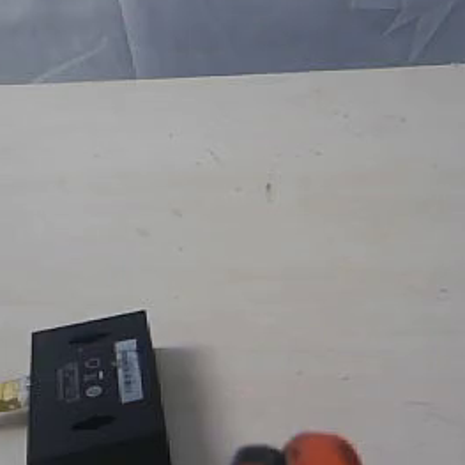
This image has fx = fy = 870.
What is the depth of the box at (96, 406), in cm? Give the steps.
True size ≈ 5.5 cm
Edges: (27, 420), (162, 393)
Size in the image = sqrt((162 - 27)^2 + (420 - 393)^2) = 138 px
Depth = focal length * true size / size in the image = 870 * 5.5 / 138 = 34.7 cm
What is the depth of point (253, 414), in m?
0.379
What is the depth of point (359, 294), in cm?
44.3
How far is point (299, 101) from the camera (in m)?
0.643
